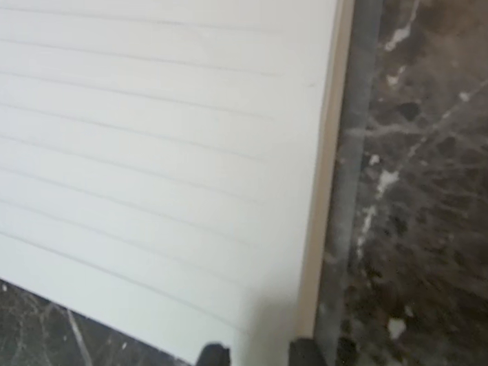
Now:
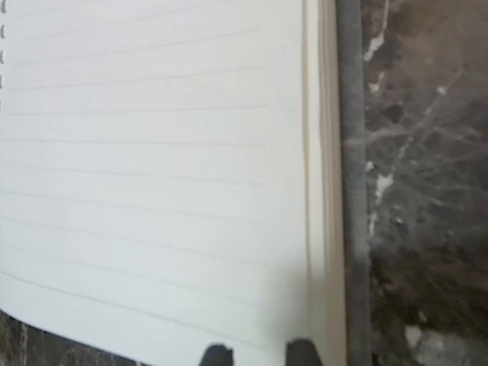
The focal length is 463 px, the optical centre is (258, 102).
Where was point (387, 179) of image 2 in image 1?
[392, 176]
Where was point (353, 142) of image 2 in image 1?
[358, 132]
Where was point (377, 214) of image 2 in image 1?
[376, 209]
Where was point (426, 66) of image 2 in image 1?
[451, 68]
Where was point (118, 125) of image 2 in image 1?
[75, 68]
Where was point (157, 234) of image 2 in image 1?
[116, 197]
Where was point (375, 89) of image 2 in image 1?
[393, 82]
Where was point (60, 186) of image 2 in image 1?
out of view
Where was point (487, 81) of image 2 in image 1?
out of view
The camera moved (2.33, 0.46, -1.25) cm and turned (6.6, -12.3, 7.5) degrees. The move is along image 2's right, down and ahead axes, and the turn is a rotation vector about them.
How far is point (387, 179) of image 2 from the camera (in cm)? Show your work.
In image 1: (392, 176)
Lens distortion: small, but non-square pixels can throw off triangulation
Depth by eye ≈ 10.2 cm
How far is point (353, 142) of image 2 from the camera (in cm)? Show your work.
In image 1: (358, 132)
Lens distortion: small
Corrected for the turn = (358, 132) rotated by (-6.6, 12.3, -7.5) degrees = (478, 169)
Shift in x = 478 - 353 = 125 px
Pixels from centre = 478 - 258 = 220 px
Depth = (focal length · move right - pixels from centre · move ahead) / shift = (463 · 2.33 - 220 · (-1.25)) / 125 = (1078.79 - (-275)) / 125 = 1353.79 / 125 = 10.8 cm
